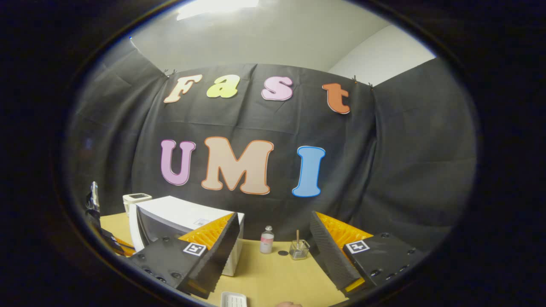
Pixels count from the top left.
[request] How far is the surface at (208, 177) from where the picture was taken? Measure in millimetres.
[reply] It's roughly 678 millimetres from the lens.
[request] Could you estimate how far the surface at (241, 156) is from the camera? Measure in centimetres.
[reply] That's 70 centimetres.
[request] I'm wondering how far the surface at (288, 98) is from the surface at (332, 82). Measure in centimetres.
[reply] ~40 centimetres
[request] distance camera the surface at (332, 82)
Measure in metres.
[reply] About 0.79 metres from the camera.
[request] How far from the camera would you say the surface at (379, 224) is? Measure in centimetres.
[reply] It's roughly 52 centimetres from the lens.
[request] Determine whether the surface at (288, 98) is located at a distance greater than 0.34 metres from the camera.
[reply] Yes.
